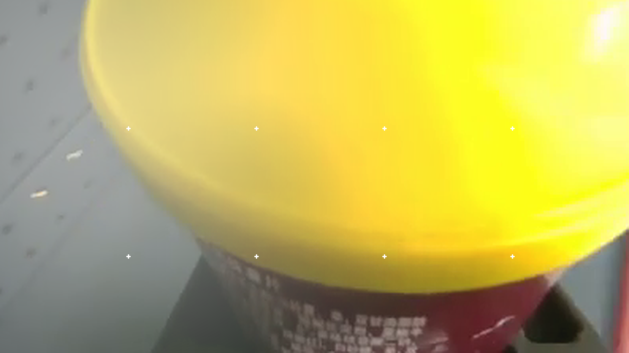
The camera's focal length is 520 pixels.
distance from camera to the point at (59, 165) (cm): 28.1
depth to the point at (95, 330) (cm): 26.0
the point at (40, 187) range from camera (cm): 27.3
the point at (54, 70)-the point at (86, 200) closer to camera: point at (54, 70)
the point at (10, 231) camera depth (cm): 26.0
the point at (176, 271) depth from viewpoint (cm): 28.0
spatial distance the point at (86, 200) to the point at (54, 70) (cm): 7.9
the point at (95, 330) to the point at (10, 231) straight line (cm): 6.5
